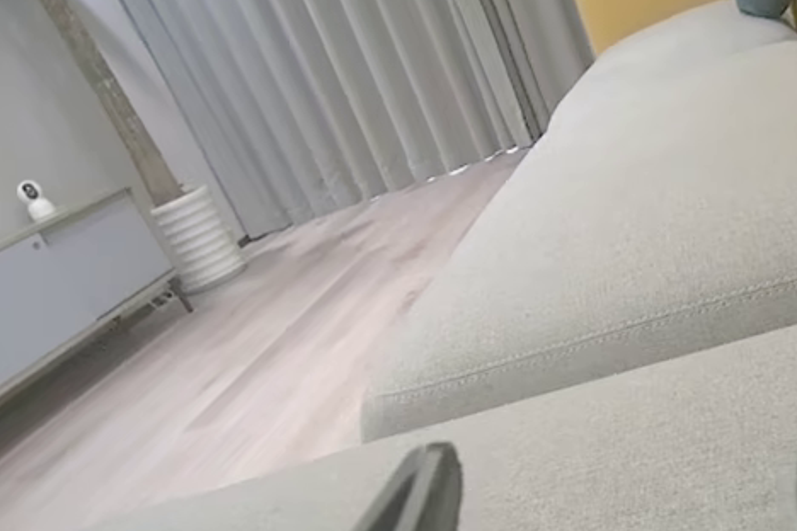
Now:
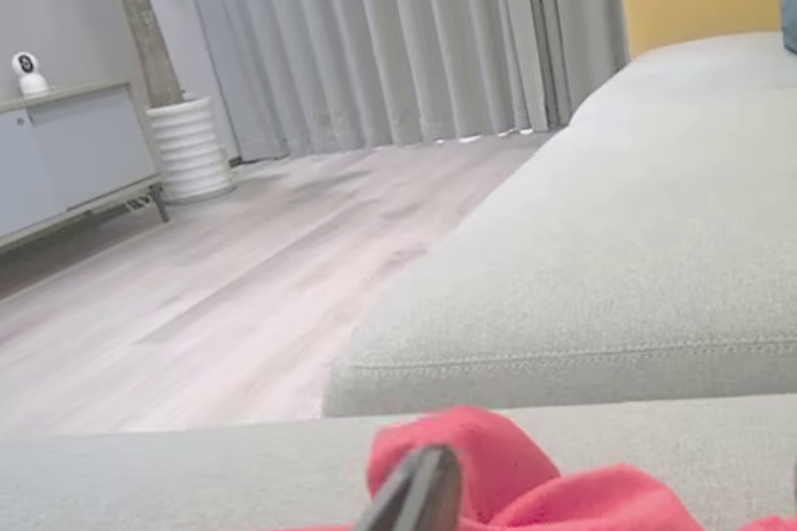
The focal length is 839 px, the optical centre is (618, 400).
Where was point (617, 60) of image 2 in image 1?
[584, 62]
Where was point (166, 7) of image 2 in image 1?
[148, 109]
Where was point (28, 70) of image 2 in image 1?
[33, 196]
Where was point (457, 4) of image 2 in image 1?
[420, 43]
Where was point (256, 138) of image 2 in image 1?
[258, 215]
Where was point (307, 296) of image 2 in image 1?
[335, 352]
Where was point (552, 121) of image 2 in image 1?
[534, 135]
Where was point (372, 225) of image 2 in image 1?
[382, 272]
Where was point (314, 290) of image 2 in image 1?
[340, 344]
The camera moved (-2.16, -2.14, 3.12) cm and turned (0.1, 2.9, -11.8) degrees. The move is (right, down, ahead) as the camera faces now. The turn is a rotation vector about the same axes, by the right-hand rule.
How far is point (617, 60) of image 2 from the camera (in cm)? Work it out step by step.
In image 1: (584, 62)
Lens distortion: small
With the camera's turn undone = (584, 62) rotated by (-0.1, -2.9, 11.8) degrees = (612, 59)
Parallax in x = 612 − 617 = -5 px, too small to triangulate
Depth ≈ 364.9 cm
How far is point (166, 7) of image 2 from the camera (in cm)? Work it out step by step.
In image 1: (148, 109)
Lens distortion: small
With the camera's turn undone = (148, 109) rotated by (-0.1, -2.9, 11.8) degrees = (163, 6)
Parallax in x = 163 − 166 = -3 px, too small to triangulate
Depth ≈ 352.9 cm
